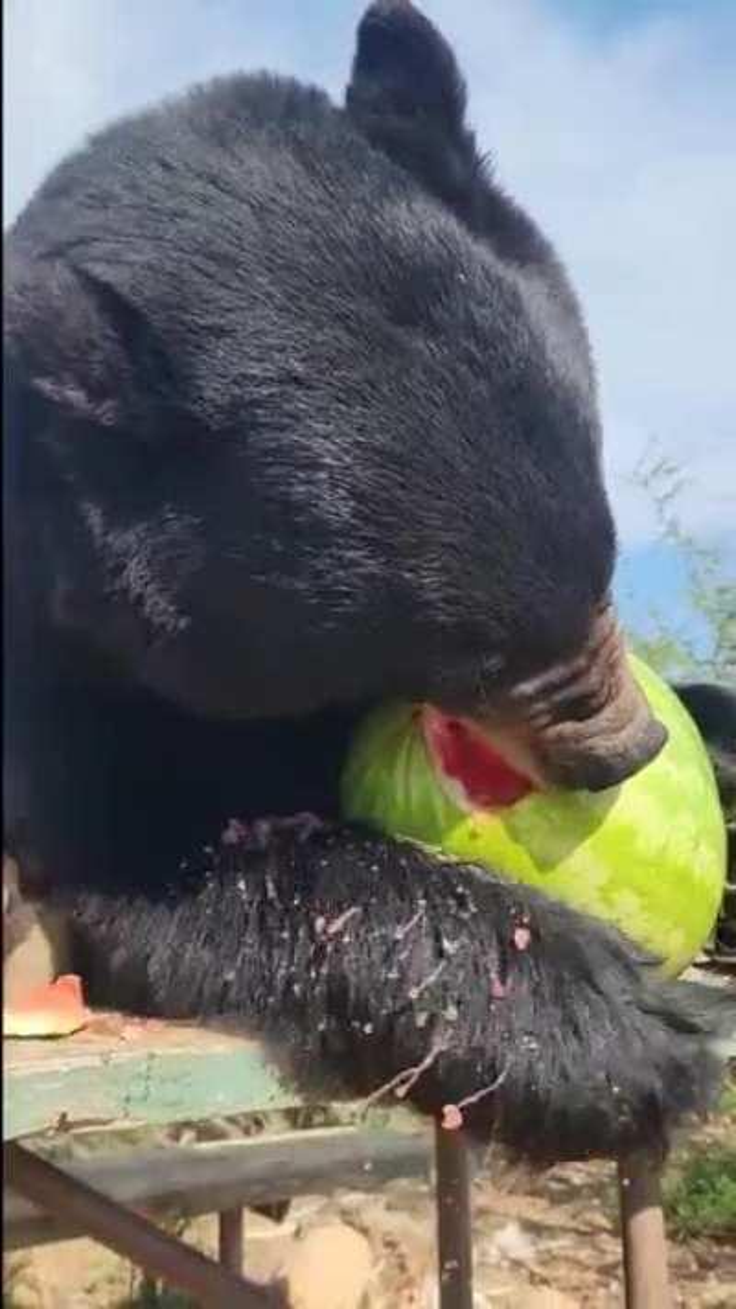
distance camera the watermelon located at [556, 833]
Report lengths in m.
1.78
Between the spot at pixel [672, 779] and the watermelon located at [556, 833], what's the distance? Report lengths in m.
0.10
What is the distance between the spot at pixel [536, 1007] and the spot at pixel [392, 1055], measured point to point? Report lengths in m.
0.09
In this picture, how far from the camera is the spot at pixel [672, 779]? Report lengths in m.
1.83
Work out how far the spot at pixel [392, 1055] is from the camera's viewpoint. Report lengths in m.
1.70
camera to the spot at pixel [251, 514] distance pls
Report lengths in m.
1.75
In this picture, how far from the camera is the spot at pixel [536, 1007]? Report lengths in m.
1.71
